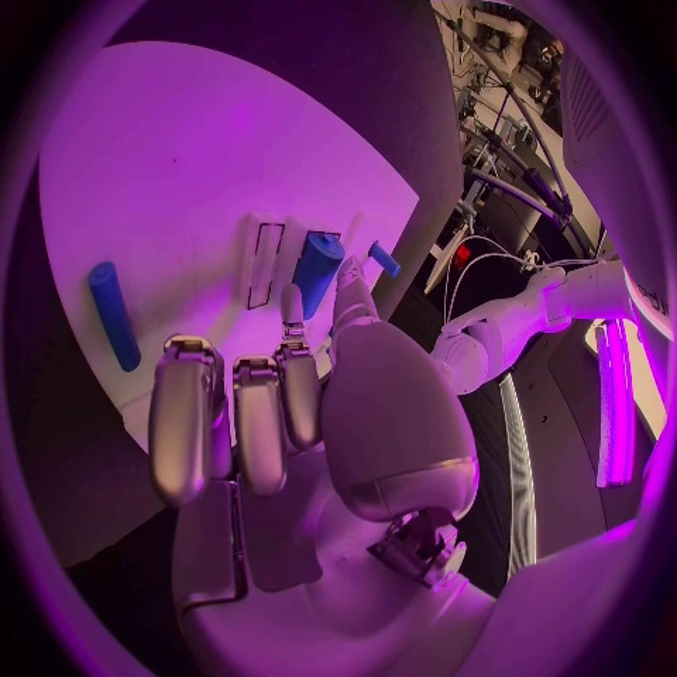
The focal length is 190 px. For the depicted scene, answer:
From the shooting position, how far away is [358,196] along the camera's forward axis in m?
0.162

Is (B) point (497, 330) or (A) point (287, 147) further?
(B) point (497, 330)

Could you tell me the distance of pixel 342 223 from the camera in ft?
0.555

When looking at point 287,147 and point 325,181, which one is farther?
point 325,181

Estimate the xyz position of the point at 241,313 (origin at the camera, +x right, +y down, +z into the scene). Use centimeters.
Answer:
(-7.5, -1.6, 14.3)

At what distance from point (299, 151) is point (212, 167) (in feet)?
0.178

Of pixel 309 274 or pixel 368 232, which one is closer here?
pixel 309 274

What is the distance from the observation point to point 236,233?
0.325ft

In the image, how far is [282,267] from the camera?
5.20 inches

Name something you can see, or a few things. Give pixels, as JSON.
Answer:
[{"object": "long blue peg", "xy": [113, 312]}]

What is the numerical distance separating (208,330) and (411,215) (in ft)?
1.080

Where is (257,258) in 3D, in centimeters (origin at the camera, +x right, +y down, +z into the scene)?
(-4.9, -4.1, 11.2)

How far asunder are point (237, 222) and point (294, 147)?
0.050 meters

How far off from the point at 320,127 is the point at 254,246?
0.076 m

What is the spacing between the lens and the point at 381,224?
0.742 feet

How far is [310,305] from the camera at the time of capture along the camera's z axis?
159 millimetres

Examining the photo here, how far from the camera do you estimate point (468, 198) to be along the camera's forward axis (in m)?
0.938

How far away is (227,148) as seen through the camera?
6.6 centimetres
